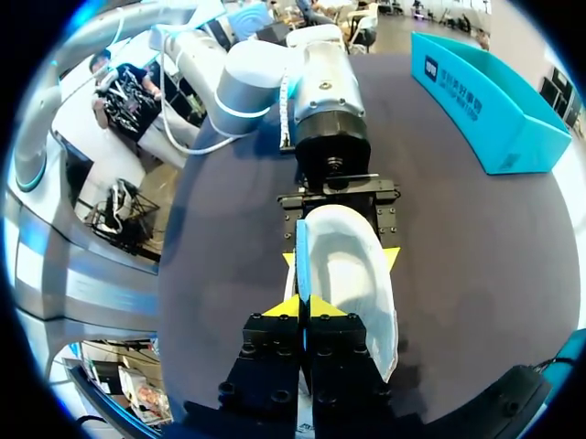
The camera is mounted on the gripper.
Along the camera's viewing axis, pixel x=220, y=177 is 35.3 cm out.
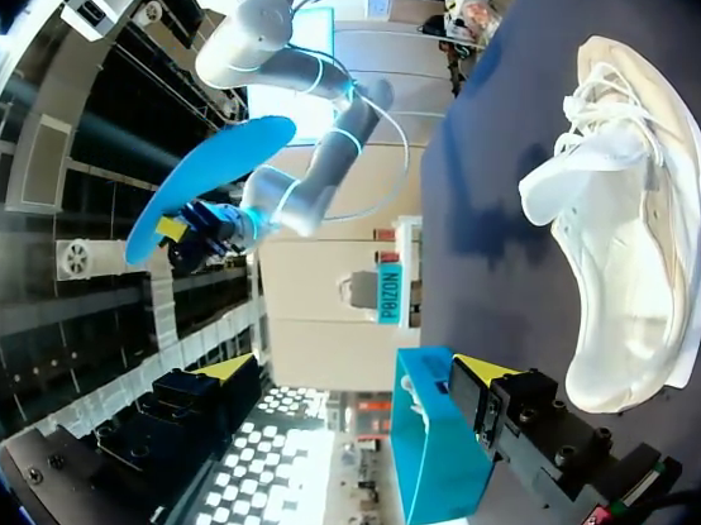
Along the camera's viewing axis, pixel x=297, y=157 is 206.0 cm out.
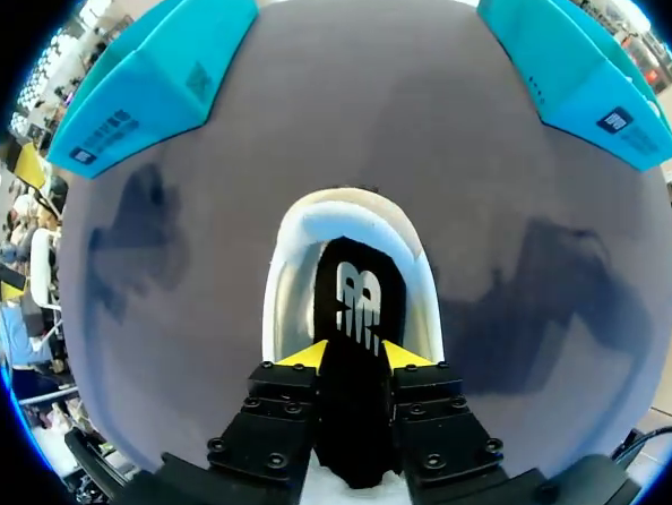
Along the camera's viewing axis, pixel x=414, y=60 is 20.1 cm out.
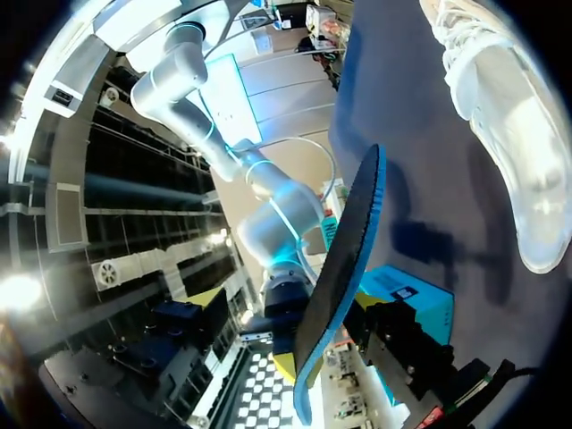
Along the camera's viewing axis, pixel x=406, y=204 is 39.0 cm out.
